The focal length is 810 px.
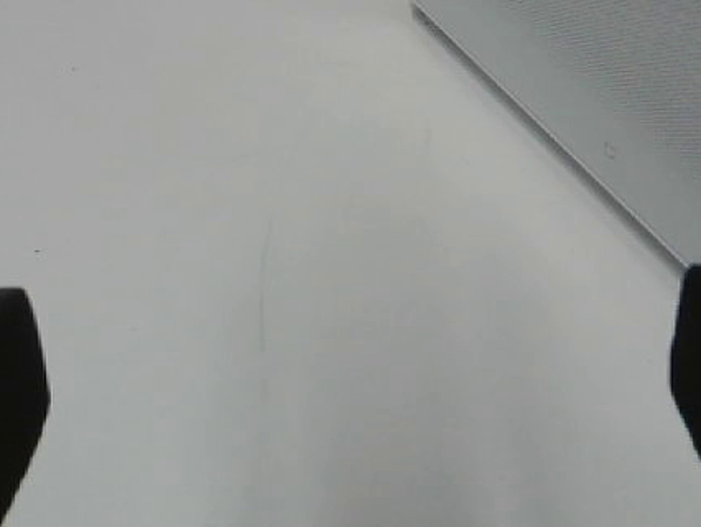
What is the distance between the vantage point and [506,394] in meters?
0.390

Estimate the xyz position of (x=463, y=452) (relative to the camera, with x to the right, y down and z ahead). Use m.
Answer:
(0.051, 0.084, 0.374)

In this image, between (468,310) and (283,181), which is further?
(283,181)

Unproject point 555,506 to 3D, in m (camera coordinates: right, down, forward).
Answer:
(0.088, 0.104, 0.363)

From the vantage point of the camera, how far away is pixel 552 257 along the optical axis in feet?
1.420

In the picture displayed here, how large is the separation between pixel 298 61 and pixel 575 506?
305 mm

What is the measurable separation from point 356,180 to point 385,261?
5.7cm

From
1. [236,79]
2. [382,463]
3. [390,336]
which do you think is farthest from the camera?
[236,79]

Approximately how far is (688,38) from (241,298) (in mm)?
239

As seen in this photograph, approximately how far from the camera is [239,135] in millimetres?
476

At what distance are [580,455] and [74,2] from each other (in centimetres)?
42.1

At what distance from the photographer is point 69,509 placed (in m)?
0.357

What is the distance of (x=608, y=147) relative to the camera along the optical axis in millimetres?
407

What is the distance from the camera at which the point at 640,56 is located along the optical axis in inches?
13.95

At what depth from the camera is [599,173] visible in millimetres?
424

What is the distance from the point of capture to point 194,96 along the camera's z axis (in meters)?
0.492

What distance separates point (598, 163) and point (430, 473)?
0.585 ft

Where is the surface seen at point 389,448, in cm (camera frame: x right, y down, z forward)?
(1.7, 8.2, 37.4)

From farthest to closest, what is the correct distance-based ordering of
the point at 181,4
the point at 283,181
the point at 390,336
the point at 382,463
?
the point at 181,4 > the point at 283,181 > the point at 390,336 > the point at 382,463

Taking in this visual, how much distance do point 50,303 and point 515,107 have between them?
0.941ft

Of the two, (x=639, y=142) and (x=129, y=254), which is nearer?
(x=639, y=142)

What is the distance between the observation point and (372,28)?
20.90 inches

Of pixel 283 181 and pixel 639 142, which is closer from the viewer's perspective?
pixel 639 142
